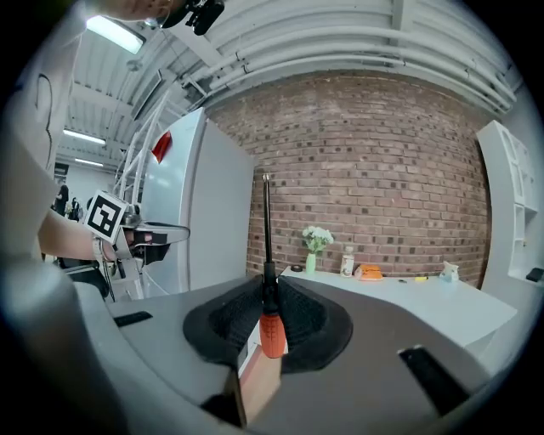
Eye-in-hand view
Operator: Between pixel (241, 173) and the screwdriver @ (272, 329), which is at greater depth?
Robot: Pixel (241, 173) is more distant.
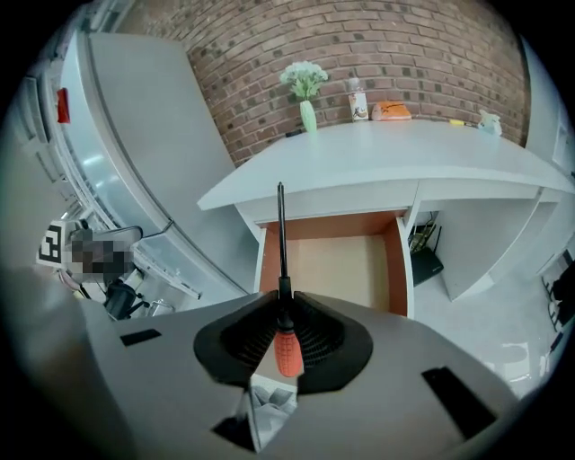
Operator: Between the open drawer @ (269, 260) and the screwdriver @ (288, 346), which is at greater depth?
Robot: The open drawer is more distant.
